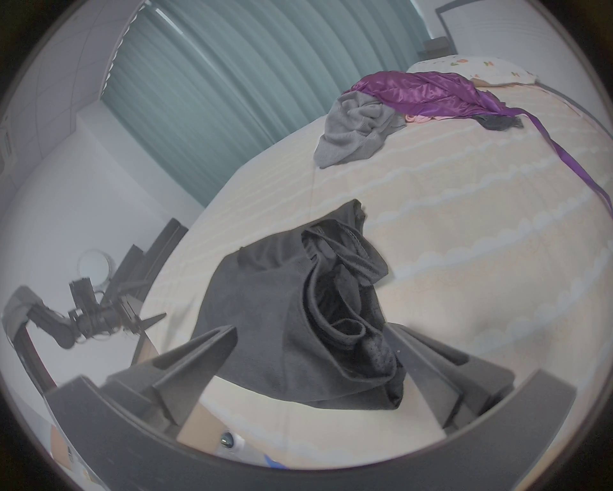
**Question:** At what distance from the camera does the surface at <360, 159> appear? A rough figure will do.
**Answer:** 295 millimetres

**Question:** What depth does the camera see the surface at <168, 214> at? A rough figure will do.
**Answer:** 1874 millimetres

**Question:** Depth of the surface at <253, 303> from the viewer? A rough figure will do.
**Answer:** 196 millimetres

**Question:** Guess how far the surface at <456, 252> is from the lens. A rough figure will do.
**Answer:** 116 millimetres

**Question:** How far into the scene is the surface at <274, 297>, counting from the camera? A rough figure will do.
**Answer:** 181 millimetres

